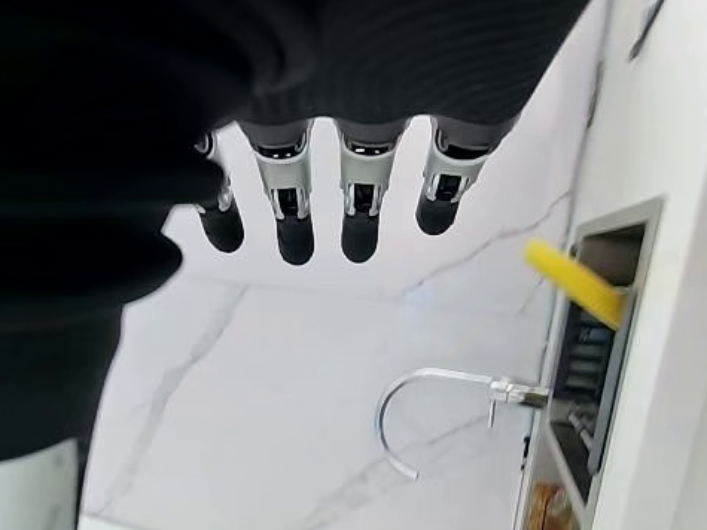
Depth to pixel x=600, y=182, please.
679 millimetres from the camera.
please estimate depth for pixel x=305, y=106
Close to 84 millimetres.
If you measured from the camera, would pixel x=616, y=369 or pixel x=98, y=447 be closer?
Pretty sure it's pixel x=616, y=369.
Find the distance between pixel x=521, y=148 and the camera.
875 millimetres.
Say how far pixel x=616, y=369 is from pixel x=98, y=447.
Somewhere around 1229 millimetres.
